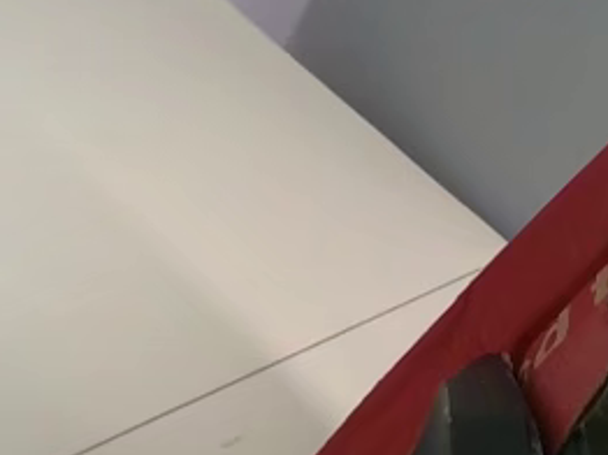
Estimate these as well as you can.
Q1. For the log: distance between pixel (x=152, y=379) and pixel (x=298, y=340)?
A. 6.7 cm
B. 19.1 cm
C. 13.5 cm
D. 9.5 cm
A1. D.

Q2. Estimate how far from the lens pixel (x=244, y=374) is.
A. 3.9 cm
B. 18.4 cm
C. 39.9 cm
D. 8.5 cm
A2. C.

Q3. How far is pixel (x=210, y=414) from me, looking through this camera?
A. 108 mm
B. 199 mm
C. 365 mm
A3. C.

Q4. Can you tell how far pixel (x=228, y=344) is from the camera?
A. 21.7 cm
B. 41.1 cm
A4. B.

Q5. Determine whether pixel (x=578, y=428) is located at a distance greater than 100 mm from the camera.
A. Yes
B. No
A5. B.

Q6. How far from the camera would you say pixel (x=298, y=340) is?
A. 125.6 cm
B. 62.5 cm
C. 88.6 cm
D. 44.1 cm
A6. D.

